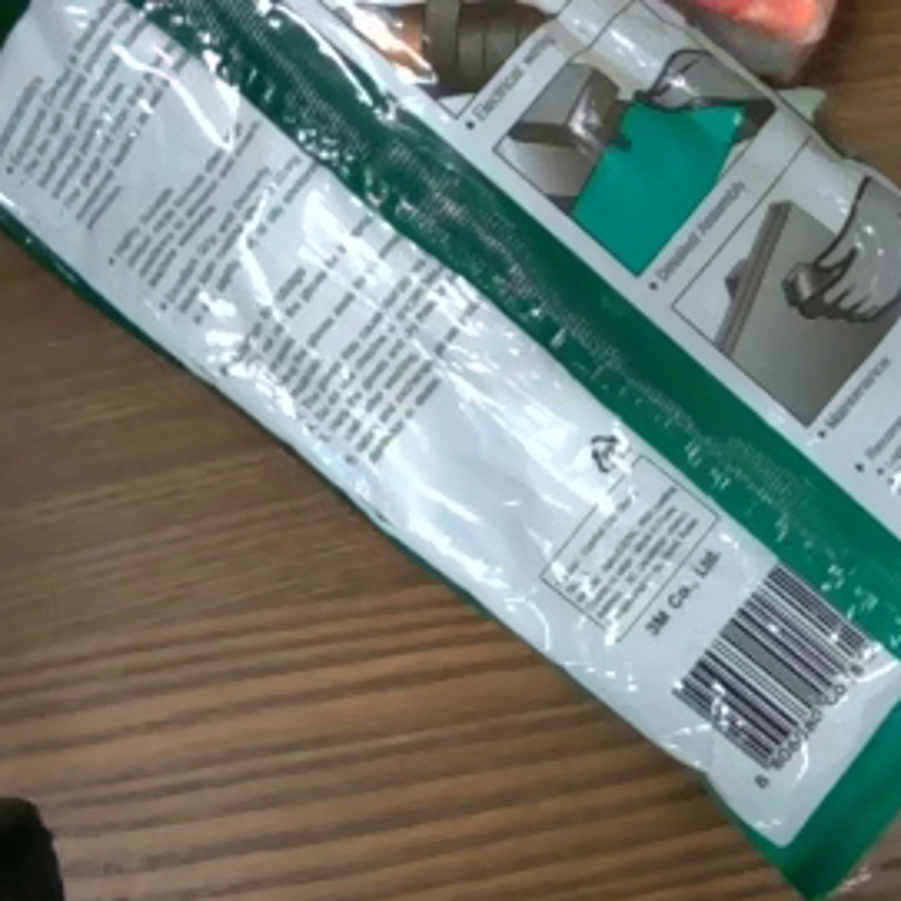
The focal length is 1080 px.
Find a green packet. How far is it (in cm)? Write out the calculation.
Location: (480, 340)
Endpoints: (320, 475), (697, 23)
Size in pixels = √((697 − 320)² + (475 − 23)²) = 589 px
Physical size ≈ 12.3 cm
Distance = focal length × physical size / size in pixels = 1080 × 12.3 / 589 = 22.6 cm
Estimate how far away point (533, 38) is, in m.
0.21
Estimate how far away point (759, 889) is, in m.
0.26
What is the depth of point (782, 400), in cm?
22.4
